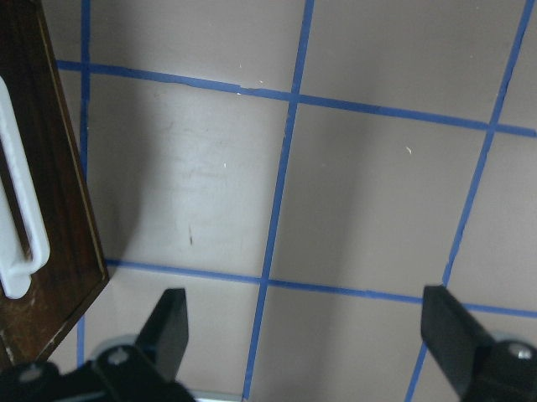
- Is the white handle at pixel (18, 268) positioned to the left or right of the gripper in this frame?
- Left
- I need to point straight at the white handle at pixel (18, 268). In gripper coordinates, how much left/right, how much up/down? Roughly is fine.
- Left 22 centimetres, then down 5 centimetres
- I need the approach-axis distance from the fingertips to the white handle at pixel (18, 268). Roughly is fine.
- 15 centimetres
